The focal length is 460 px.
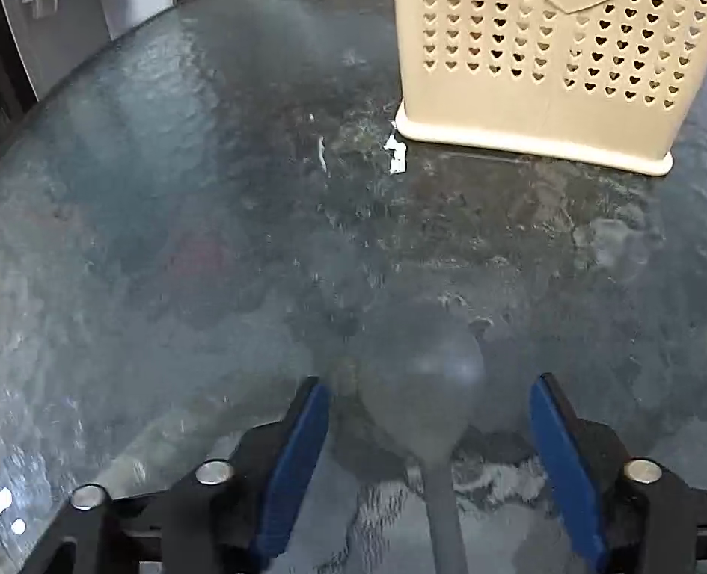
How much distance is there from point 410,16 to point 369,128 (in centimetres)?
6.6

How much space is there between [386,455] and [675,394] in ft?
0.308

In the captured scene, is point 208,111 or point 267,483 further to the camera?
point 208,111

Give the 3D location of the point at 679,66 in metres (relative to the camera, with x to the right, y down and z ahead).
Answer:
(0.123, -0.086, 0.129)

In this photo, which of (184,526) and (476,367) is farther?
(476,367)

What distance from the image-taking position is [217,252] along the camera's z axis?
17.6 centimetres

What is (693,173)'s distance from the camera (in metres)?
0.174

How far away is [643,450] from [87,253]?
229mm

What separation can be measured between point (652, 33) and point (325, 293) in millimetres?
158

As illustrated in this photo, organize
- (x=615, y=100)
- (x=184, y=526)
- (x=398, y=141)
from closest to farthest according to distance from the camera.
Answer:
1. (x=184, y=526)
2. (x=615, y=100)
3. (x=398, y=141)

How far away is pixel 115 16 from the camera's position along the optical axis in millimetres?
693

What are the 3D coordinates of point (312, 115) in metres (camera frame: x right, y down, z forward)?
(-0.023, -0.088, 0.225)

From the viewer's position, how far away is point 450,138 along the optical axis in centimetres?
19.4

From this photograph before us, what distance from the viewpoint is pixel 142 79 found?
0.286 meters

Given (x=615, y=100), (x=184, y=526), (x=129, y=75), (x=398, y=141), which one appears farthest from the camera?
(x=129, y=75)

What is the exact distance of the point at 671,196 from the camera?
167mm

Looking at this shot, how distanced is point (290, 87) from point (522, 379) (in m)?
0.204

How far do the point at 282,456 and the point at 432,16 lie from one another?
15.8 centimetres

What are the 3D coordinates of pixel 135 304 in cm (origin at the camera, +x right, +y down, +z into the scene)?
(-8.6, 0.8, 16.6)

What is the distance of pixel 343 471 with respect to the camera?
0.400 ft

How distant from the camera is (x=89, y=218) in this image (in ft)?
0.658

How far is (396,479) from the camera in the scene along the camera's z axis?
11.9cm
